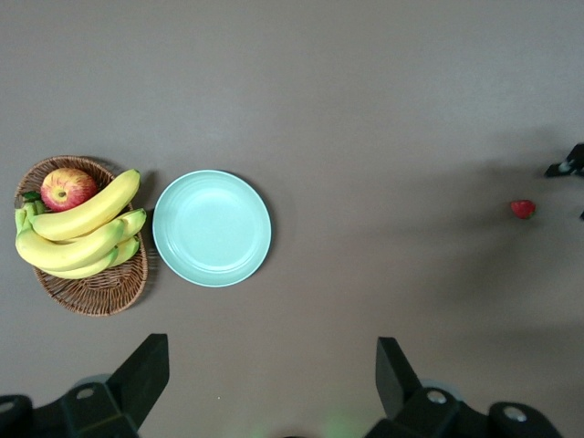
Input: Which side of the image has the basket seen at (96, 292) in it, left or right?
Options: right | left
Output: left
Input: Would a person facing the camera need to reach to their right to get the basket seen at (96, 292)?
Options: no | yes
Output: yes
